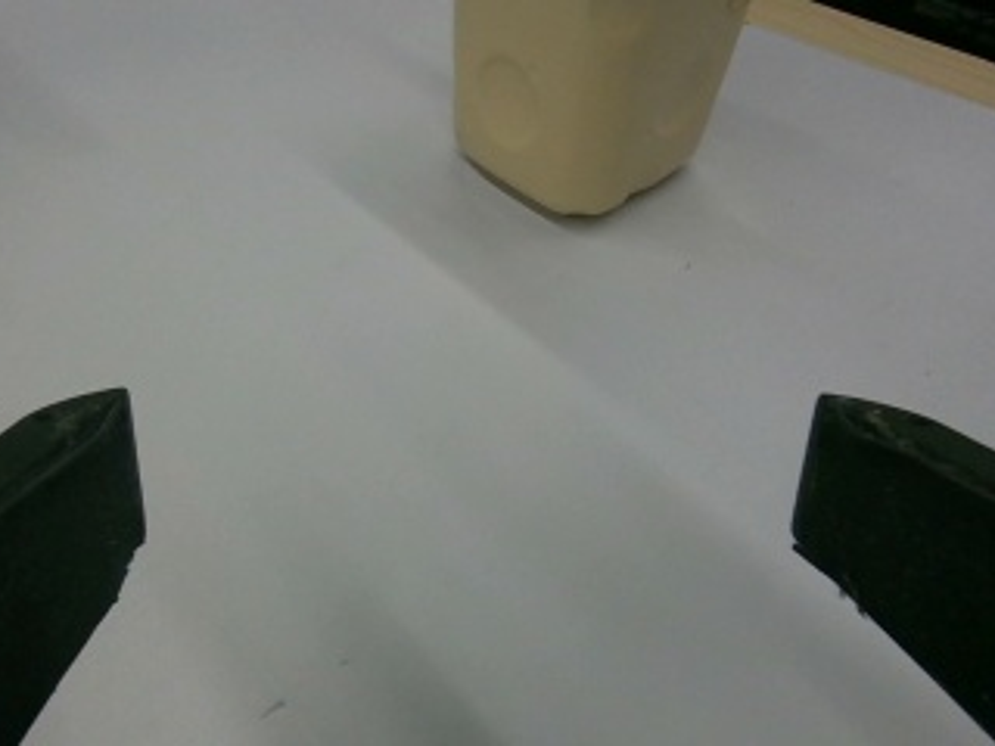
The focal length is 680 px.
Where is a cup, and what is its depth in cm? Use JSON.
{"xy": [592, 94], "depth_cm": 21.5}
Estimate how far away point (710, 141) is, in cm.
29.1
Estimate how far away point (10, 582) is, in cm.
6.2
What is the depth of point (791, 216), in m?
0.259
